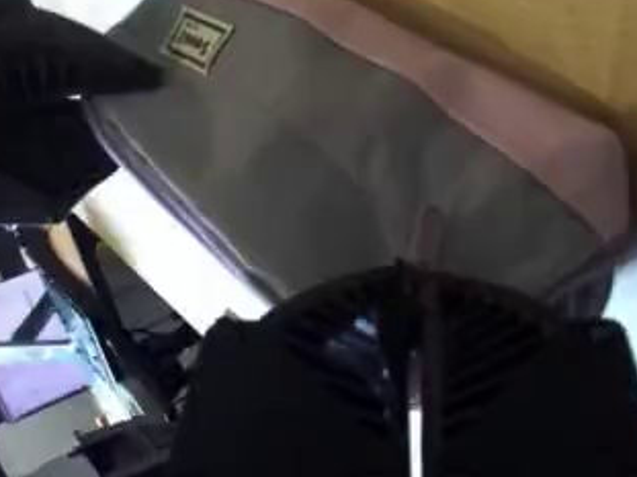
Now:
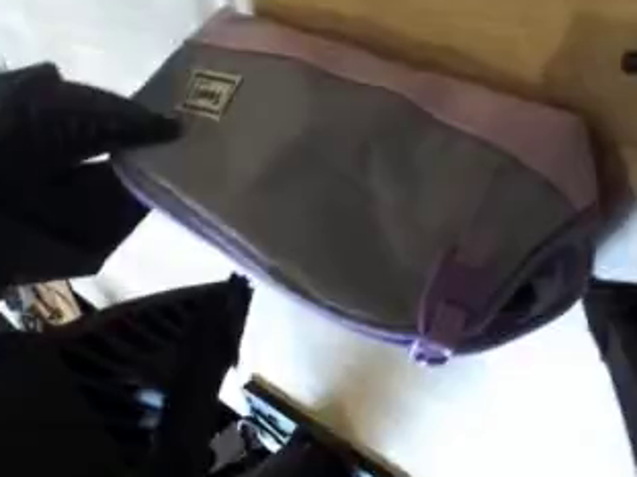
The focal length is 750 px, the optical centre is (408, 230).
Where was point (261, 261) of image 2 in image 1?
[240, 263]
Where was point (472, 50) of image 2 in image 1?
[502, 30]
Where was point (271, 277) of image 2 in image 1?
[251, 284]
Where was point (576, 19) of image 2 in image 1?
[632, 18]
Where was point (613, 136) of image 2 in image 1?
out of view
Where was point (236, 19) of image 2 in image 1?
out of view
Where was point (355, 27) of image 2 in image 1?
out of view
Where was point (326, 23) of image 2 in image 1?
out of view
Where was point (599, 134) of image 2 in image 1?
out of view
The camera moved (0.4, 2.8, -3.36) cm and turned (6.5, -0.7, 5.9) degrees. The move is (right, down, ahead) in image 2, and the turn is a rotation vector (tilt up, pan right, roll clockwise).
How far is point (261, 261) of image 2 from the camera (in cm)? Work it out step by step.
Same point in image 1: (240, 263)
Lens distortion: small
Without the rotation = (240, 263) rotated by (-6.5, 0.7, -5.9) degrees = (256, 366)
Disparity in y = 366 - 261 = 105 px
Pixels from centre = 366 - 230 = 136 px
Depth = (focal length * move down - pixels from centre * move ahead) / disparity = (750 * 2.8 - 136 * (-3.36)) / 105 = (2100 - (-456.96)) / 105 = 2556.96 / 105 = 24.4 cm
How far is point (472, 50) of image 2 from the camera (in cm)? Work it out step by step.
Same point in image 1: (502, 30)
Lens distortion: small
Without the rotation = (502, 30) rotated by (-6.5, 0.7, -5.9) degrees = (493, 110)
Disparity in y = 110 - 50 = 60 px
Pixels from centre = 110 - 230 = -120 px
Depth = (focal length * move down - pixels from centre * move ahead) / disparity = (750 * 2.8 - (-120) * (-3.36)) / 60 = (2100 - 403.2) / 60 = 1696.8 / 60 = 28.3 cm
